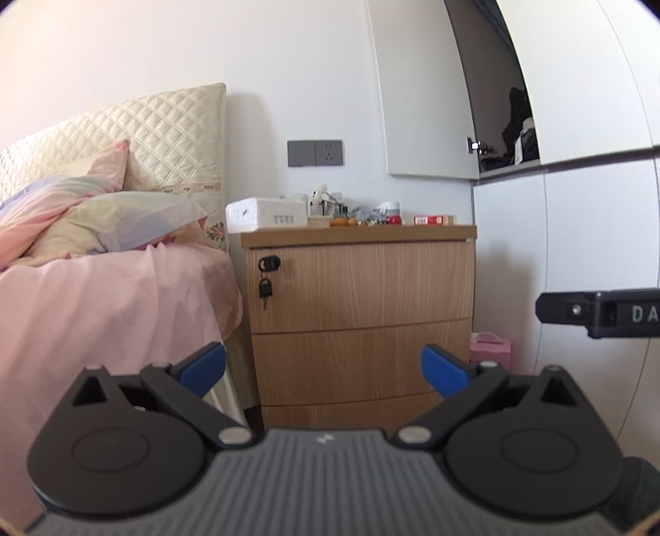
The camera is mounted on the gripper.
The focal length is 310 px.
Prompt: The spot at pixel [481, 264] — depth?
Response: Approximately 988 mm.

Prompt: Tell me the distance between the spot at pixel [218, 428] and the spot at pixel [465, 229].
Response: Approximately 515 mm.

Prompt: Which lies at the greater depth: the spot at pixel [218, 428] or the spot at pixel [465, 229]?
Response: The spot at pixel [465, 229].

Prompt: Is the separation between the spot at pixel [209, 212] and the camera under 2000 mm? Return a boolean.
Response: True

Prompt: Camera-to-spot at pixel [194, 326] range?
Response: Approximately 373 mm.

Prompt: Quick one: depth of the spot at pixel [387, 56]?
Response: Approximately 866 mm.

